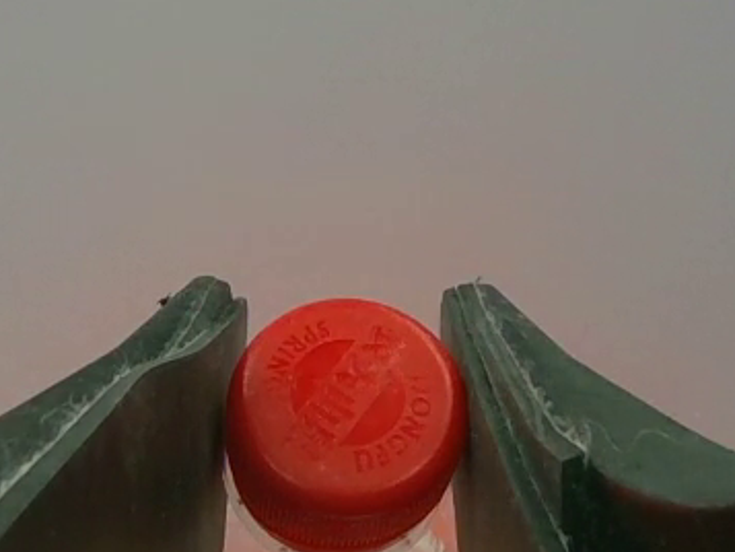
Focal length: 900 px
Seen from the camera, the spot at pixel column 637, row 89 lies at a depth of 18 inches.
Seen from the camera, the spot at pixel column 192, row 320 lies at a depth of 5 inches.
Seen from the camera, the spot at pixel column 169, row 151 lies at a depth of 18 inches.
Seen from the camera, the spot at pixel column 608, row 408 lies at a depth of 4 inches.
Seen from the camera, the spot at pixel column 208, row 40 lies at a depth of 17 inches.
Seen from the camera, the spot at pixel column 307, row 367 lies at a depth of 4 inches.
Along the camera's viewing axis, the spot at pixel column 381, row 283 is 19 inches out.
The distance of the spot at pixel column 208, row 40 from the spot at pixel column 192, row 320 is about 14 inches.
